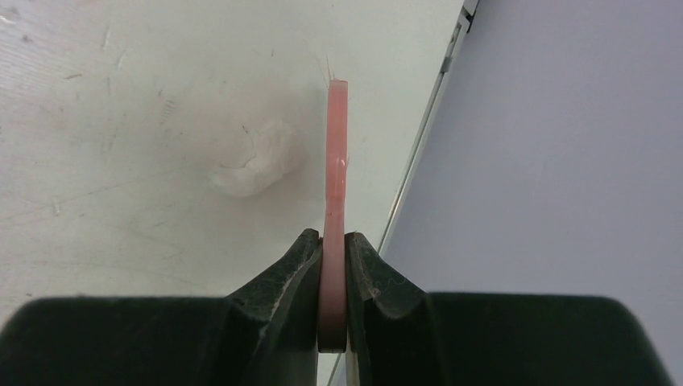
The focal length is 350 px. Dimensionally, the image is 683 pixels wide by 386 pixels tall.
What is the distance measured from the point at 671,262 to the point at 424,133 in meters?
0.24

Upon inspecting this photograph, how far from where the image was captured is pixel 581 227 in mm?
282

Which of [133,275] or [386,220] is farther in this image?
[386,220]

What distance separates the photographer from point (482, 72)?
393 millimetres

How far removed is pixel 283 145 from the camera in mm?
285

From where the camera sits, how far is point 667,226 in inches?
9.61

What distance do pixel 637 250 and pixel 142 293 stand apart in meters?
0.36

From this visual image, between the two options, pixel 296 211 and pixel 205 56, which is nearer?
pixel 205 56

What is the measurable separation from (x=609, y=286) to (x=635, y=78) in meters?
0.17

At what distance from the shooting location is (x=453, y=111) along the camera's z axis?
408mm

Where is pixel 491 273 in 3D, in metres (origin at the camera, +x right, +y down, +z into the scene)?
(0.143, 0.076, 0.327)

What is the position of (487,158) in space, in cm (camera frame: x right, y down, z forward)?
(15.3, -3.5, 36.0)

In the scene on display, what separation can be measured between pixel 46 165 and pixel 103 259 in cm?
6.7

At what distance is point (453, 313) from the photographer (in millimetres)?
31

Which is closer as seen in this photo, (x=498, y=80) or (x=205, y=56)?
(x=205, y=56)

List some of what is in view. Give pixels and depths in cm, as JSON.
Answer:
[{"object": "pink brush", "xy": [337, 145], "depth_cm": 16.3}]

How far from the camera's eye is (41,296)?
21.1cm

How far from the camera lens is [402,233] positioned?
41.5 centimetres
